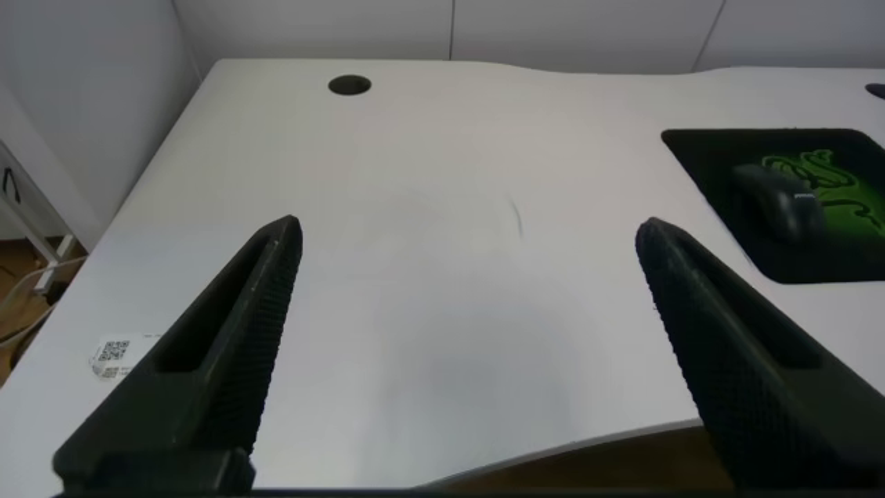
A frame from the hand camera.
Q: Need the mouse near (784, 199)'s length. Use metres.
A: Roughly 0.096 m at its longest.
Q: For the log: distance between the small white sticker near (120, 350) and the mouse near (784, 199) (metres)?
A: Roughly 0.591 m in a straight line.
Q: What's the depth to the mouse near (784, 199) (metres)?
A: The mouse near (784, 199) sits about 0.429 m away.
